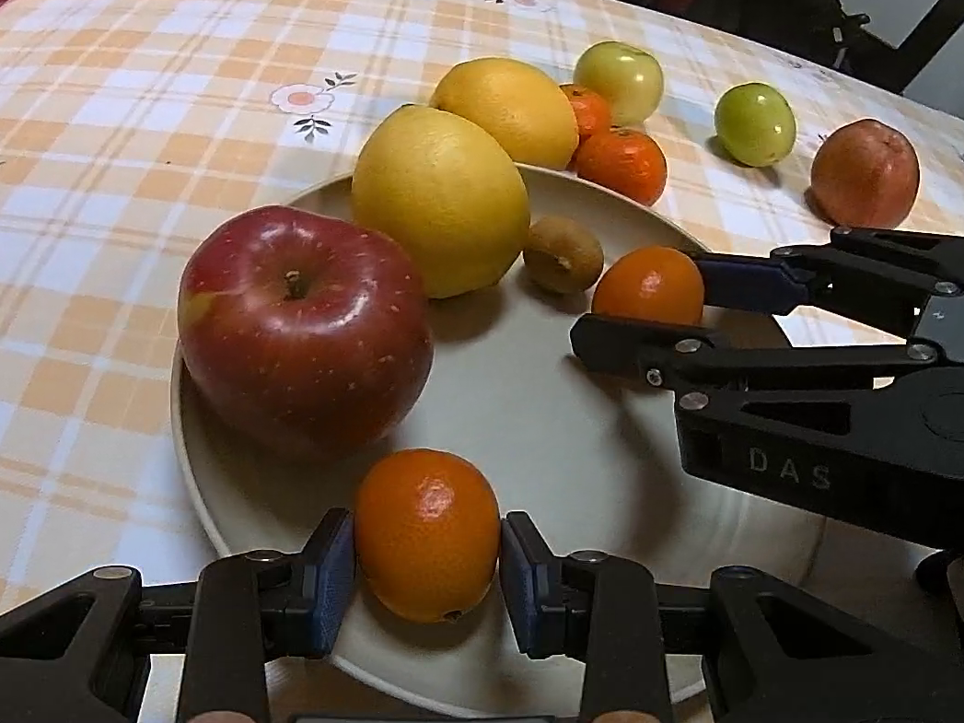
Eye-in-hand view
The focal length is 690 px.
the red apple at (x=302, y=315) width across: 6.1 centimetres
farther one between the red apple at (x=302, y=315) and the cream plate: the cream plate
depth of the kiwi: 22.6 centimetres
